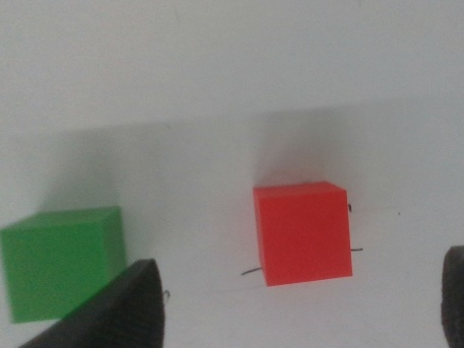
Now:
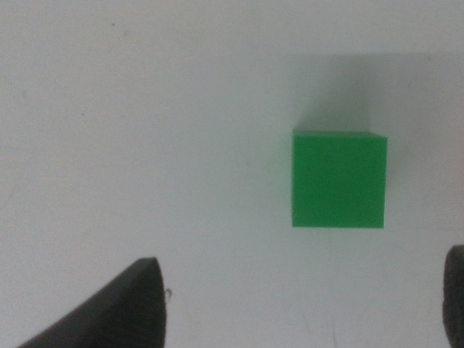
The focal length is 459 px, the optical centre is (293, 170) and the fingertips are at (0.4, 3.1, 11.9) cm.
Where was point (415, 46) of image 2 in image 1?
[152, 115]
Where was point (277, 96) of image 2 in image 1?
[13, 180]
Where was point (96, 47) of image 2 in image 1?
out of view
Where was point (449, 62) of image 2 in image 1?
[189, 128]
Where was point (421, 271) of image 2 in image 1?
[195, 338]
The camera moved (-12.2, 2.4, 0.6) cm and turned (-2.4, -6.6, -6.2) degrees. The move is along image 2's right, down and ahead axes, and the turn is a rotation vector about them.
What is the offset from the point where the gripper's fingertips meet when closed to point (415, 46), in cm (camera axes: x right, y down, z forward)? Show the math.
In image 1: (152, 115)
Lens distortion: small
With the camera's turn undone = (152, 115) rotated by (2.4, 6.6, 6.2) degrees = (215, 85)
Shift in x = 215 - 415 = -200 px
Pixels from centre = 215 - 293 = -78 px
Depth = (focal length × move right - pixels from centre × move ahead) / shift = (459 × (-12.2) - (-78) × 0.6) / (-200) = (-5599.8 - (-46.8)) / (-200) = -5553 / (-200) = 27.8 cm
Right of the camera = (x - centre x) × depth / focal length = (415 - 293) × 27.8 / 459 = 7.4 cm
Down from the camera = (y - centre y) × depth / focal length = (46 - 170) × 27.8 / 459 = -7.5 cm
Offset = (right, down, depth) - fingertips = (7.4, -7.5, 27.8) - (0.4, 3.1, 11.9) = (7.0, -10.6, 15.9) cm
Would closing now pinch that exact spot? no
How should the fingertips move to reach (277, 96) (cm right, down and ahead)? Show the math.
In image 1: (13, 180)
Lens distortion: small
With the camera's turn undone = (13, 180) rotated by (2.4, 6.6, 6.2) degrees = (82, 135)
Shift in x = 82 - 277 = -195 px
Pixels from centre = 82 - 293 = -211 px
Depth = (focal length × move right - pixels from centre × move ahead) / shift = (459 × (-12.2) - (-211) × 0.6) / (-195) = (-5599.8 - (-126.6)) / (-195) = -5473.2 / (-195) = 28.1 cm
Right of the camera = (x - centre x) × depth / focal length = (277 - 293) × 28.1 / 459 = -1.0 cm
Down from the camera = (y - centre y) × depth / focal length = (96 - 170) × 28.1 / 459 = -4.5 cm
Offset = (right, down, depth) - fingertips = (-1.0, -4.5, 28.1) - (0.4, 3.1, 11.9) = (-1.4, -7.6, 16.2) cm
Would closing now pinch that exact spot? no
